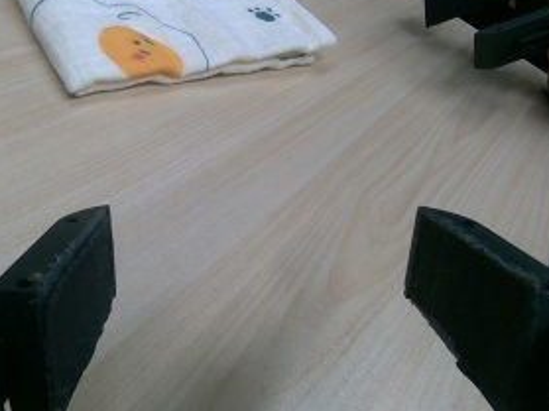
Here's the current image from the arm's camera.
[INFO] which nearer pixel x=107, y=20 vs pixel x=461, y=8: pixel x=107, y=20
[INFO] camera depth of the cloth seen at x=172, y=24: 0.202 m
[INFO] camera range to pixel x=117, y=105: 0.171 m
[INFO] pixel x=63, y=30 distance from the cloth seen at x=172, y=24: 0.053 m
[INFO] measured depth of pixel x=193, y=305: 0.130 m
[INFO] nearer the camera, pixel x=546, y=136 or pixel x=63, y=30: pixel x=63, y=30
[INFO] pixel x=4, y=307 depth: 0.059 m
